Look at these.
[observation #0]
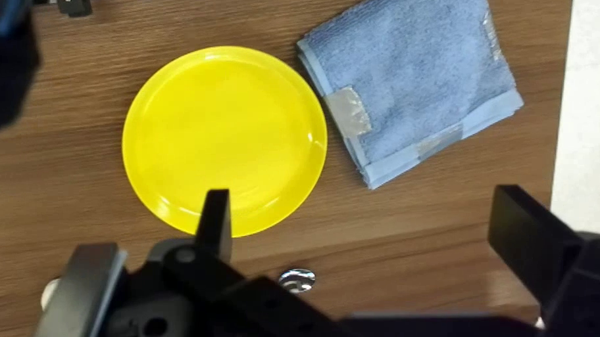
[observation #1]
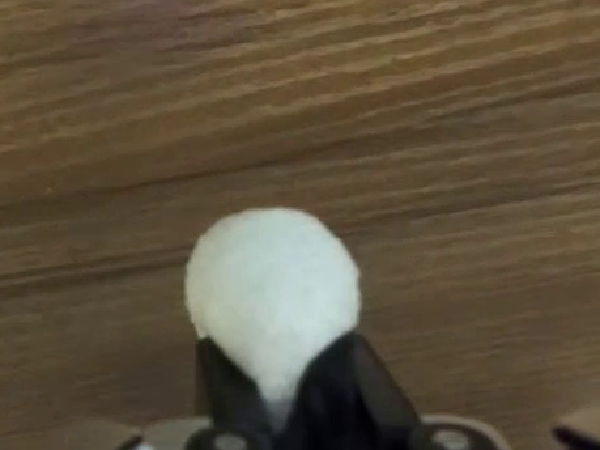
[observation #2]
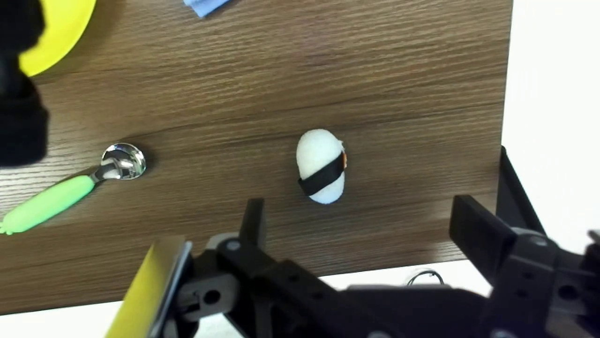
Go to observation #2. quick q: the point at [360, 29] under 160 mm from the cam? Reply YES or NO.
NO
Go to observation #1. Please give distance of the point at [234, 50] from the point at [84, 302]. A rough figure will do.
about 75 mm
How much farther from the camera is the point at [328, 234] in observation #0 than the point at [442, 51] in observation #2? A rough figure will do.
262 mm
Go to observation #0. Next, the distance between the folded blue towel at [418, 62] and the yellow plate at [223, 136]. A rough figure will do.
about 188 mm
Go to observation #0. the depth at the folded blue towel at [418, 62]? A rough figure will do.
about 432 mm
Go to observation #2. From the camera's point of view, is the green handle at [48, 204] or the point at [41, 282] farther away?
the point at [41, 282]
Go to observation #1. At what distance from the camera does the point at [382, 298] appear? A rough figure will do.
about 263 mm
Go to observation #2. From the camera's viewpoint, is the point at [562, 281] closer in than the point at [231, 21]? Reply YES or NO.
YES
